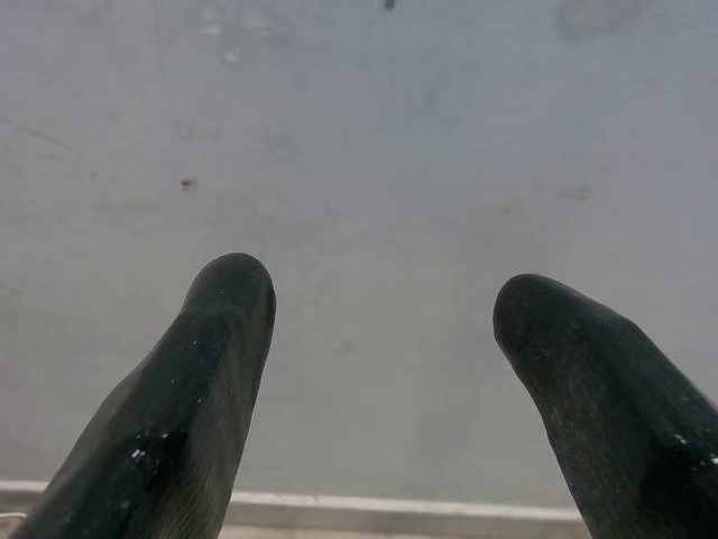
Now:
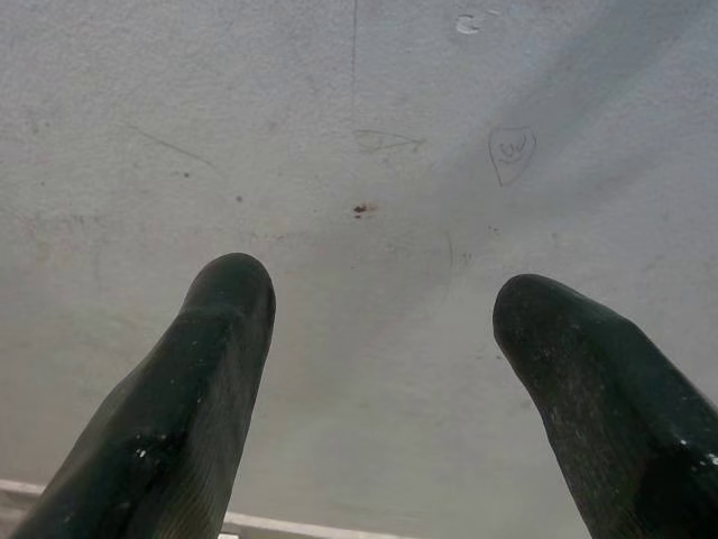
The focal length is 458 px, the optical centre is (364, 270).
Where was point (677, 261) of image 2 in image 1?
[441, 251]
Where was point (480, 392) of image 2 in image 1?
[320, 354]
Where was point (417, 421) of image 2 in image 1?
[272, 381]
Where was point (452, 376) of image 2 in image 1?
[298, 339]
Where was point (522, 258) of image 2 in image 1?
[343, 244]
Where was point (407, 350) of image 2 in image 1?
hidden
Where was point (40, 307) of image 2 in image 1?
out of view
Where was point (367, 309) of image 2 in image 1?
hidden
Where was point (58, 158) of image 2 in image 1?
out of view
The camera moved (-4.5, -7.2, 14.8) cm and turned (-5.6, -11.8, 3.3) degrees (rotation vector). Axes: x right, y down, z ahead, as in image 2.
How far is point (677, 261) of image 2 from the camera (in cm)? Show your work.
In image 1: (441, 251)
Lens distortion: small
Without the rotation = (441, 251) rotated by (5.6, 11.8, -3.3) degrees = (542, 196)
Disparity in x = 542 - 677 = -135 px
Pixels from centre = 542 - 364 = 178 px
Depth = (focal length * move right - pixels from centre * move ahead) / disparity = (458 * (-4.5) - 178 * 14.8) / (-135) = (-2061 - 2634.4) / (-135) = -4695.4 / (-135) = 34.8 cm
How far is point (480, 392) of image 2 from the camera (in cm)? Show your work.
In image 1: (320, 354)
Lens distortion: small
Without the rotation = (320, 354) rotated by (5.6, 11.8, -3.3) degrees = (418, 308)
Disparity in y = 308 - 392 = -84 px
Pixels from centre = 308 - 270 = 38 px
Depth = (focal length * move down - pixels from centre * move ahead) / disparity = (458 * (-7.2) - 38 * 14.8) / (-84) = (-3297.6 - 562.4) / (-84) = -3860 / (-84) = 46.0 cm
